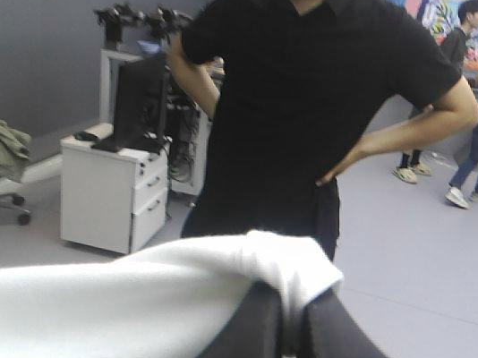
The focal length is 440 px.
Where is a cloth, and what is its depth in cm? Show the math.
Position in the image: (14, 153)
Edges: (15, 130), (15, 181)
Span in the image = 181 - 130 = 51 px
Physical span ≈ 31.3 cm
Distance = focal length · physical span / span in the image = 440 · 31.3 / 51 = 270.0 cm
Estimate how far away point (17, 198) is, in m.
3.055
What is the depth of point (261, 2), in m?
0.956
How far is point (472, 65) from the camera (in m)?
4.652
